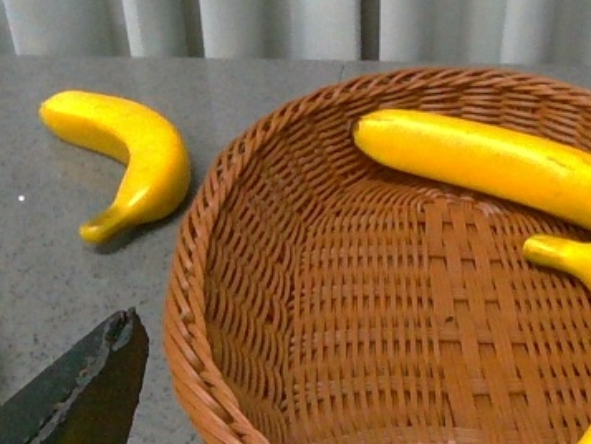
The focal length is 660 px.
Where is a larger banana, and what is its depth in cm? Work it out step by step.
Position in the image: (538, 173)
Edge pixels: (505, 198), (525, 135)
Span in the image = sqrt((525 - 505)^2 + (198 - 135)^2) = 66 px
Real span ≈ 3.8 cm
Distance from the camera = focal length * real span / span in the image = 660 * 3.8 / 66 = 38.0 cm
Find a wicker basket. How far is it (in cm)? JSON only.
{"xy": [391, 380], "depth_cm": 27.9}
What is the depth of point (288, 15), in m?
0.653
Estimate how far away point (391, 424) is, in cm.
26.0
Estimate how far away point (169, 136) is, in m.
0.430
